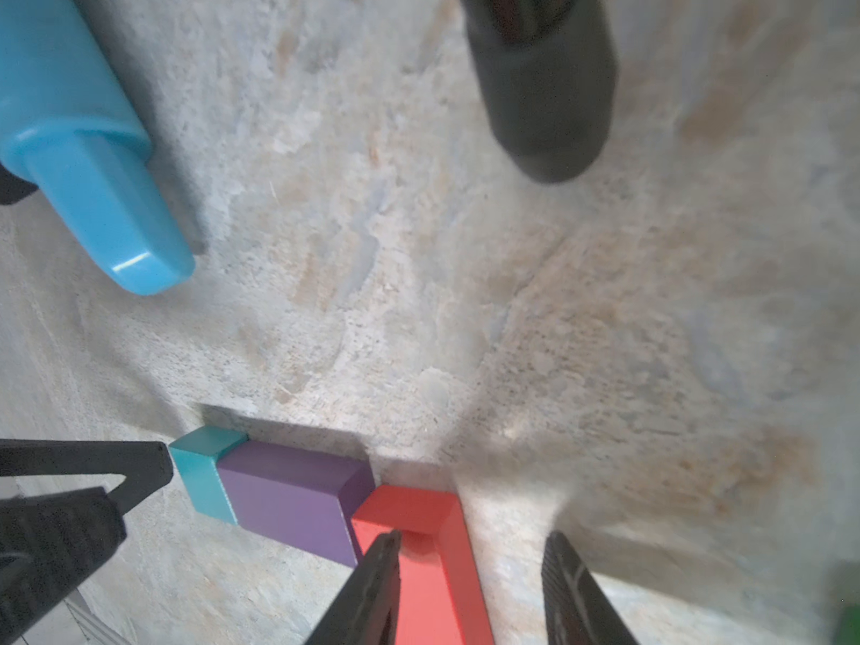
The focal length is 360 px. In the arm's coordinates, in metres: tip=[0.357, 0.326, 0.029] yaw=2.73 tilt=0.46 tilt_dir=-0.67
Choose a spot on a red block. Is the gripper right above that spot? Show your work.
Red block: at (432, 564)
Where the gripper would land: (490, 510)
Error right in the image ≈ -0.010 m
Error up in the image ≈ -0.005 m
Image right, in the arm's axes = (cos(yaw), sin(yaw)) = (cos(2.73), sin(2.73)) = (-0.916, 0.400)
Image up, in the arm's axes = (-sin(yaw), cos(yaw)) = (-0.400, -0.916)
Move = error right * image right + error up * image up = -0.010 * (-0.916, 0.400) + (-0.005) * (-0.400, -0.916) = (0.011, 0.001) m
Target = tip + move = (0.357, 0.326) + (0.011, 0.001) = (0.368, 0.327) m
Distance to move = sqrt(0.011^2 + 0.001^2) = 0.011 m
Lined up (within 0.02 m)? 0.011 < 0.02, so yes
